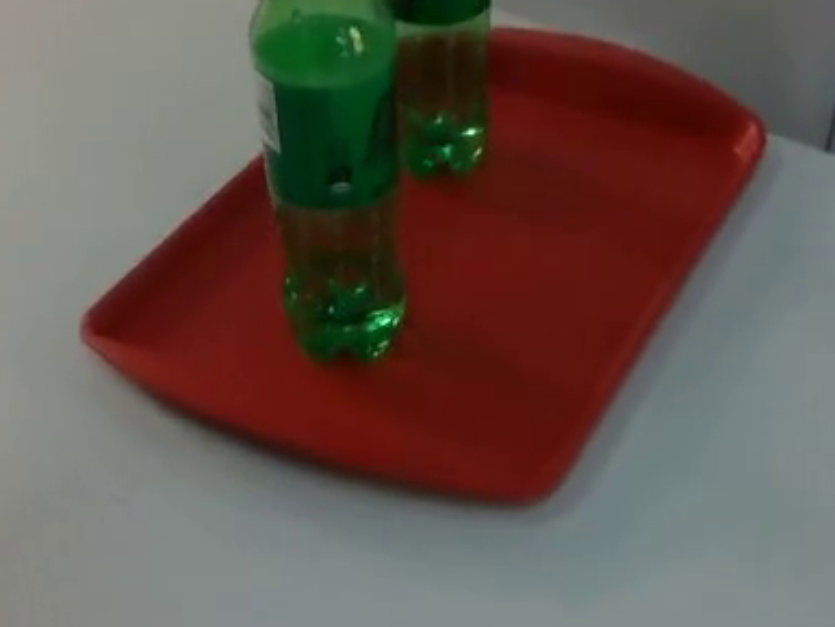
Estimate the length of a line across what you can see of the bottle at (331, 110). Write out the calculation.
Real span ~ 5.8 cm
Edges: (261, 113), (396, 109)
Span in pixels = sqrt((396 - 261)**2 + (113 - 109)**2) = 135 px
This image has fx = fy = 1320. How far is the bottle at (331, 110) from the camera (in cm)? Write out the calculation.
Distance = focal length * real span / span in pixels = 1320 * 5.8 / 135 = 56.7 cm
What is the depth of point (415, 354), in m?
0.664
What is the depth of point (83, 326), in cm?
66.8
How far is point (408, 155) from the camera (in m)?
0.773
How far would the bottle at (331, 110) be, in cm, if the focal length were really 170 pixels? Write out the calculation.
Distance = focal length * real span / span in pixels = 170 * 5.8 / 135 = 7.3 cm
